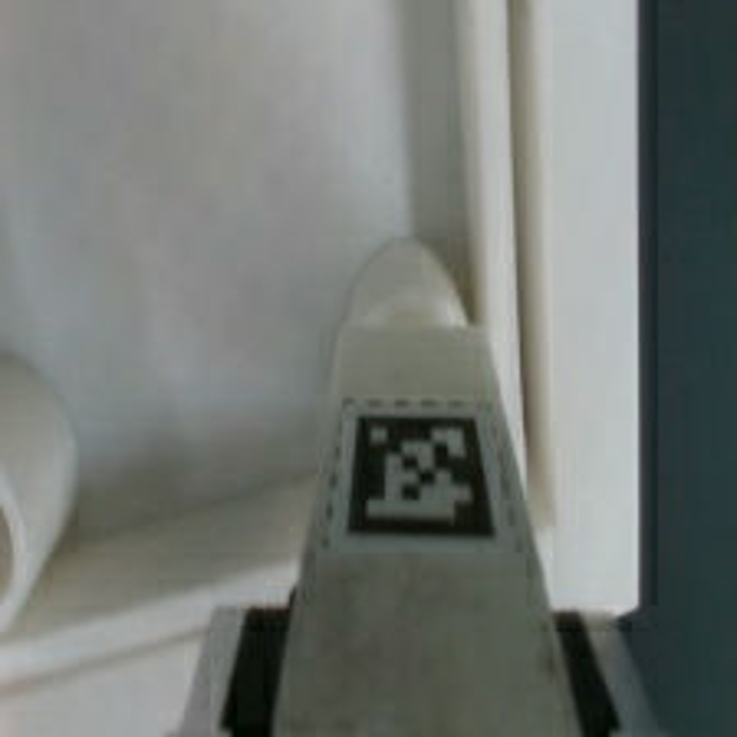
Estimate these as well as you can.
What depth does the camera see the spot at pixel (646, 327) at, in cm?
15 centimeters
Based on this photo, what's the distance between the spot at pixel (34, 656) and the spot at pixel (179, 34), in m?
0.10 meters
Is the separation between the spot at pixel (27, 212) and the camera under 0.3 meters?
yes
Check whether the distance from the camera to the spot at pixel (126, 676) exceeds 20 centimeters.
no
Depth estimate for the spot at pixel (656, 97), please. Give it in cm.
13 centimeters
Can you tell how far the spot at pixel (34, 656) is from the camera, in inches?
5 inches
